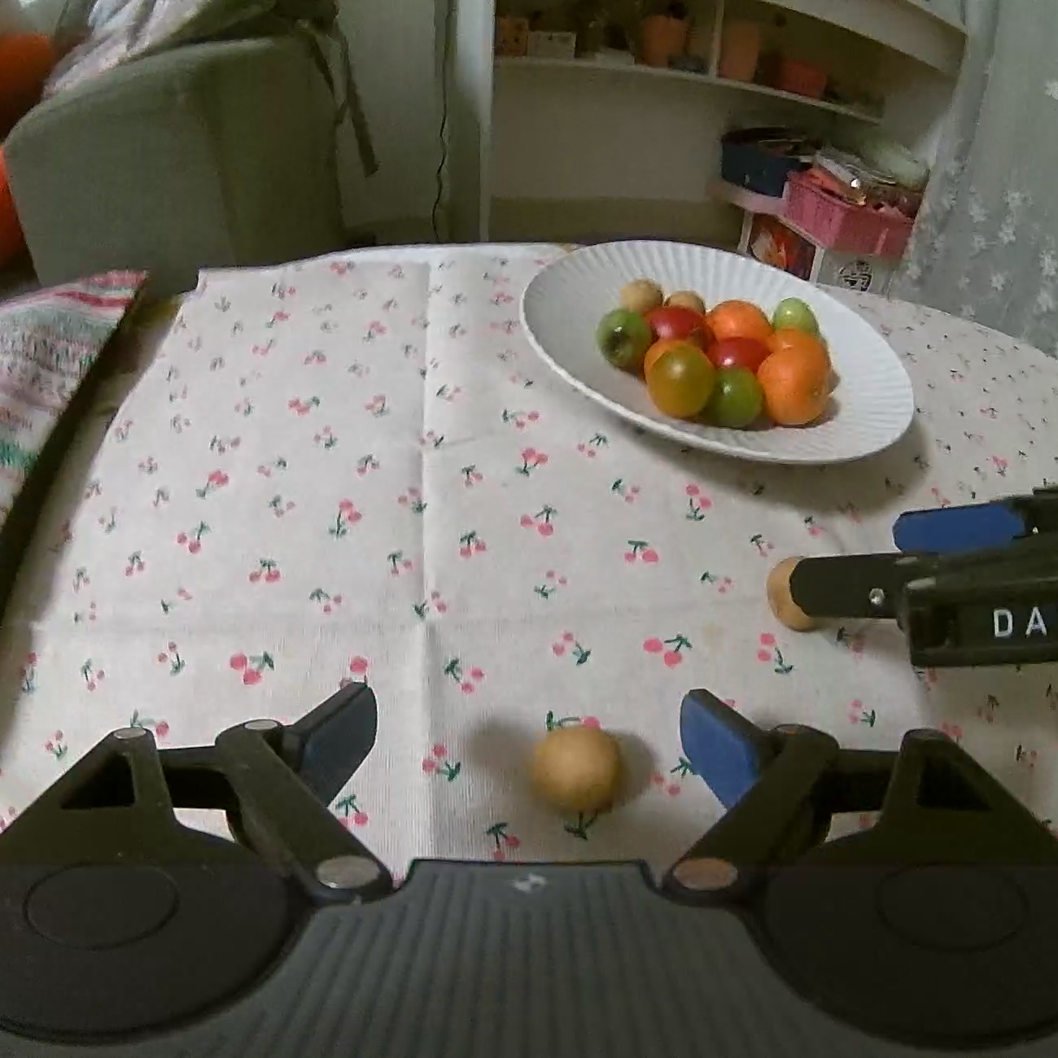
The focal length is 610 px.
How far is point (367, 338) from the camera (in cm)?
33.8
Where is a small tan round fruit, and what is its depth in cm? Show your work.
Position in the image: (575, 768)
Opposite edges: (531, 769), (622, 769)
Apparent size = 622 − 531 = 91 px
Actual size ≈ 2.6 cm
Distance from the camera = focal length × actual size ÷ apparent size = 610 × 2.6 ÷ 91 = 17.4 cm
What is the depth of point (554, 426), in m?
0.286
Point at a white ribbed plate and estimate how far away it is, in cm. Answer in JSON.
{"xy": [856, 399], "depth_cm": 27.4}
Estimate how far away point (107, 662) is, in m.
0.195
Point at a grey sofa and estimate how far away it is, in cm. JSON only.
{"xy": [180, 155], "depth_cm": 30.0}
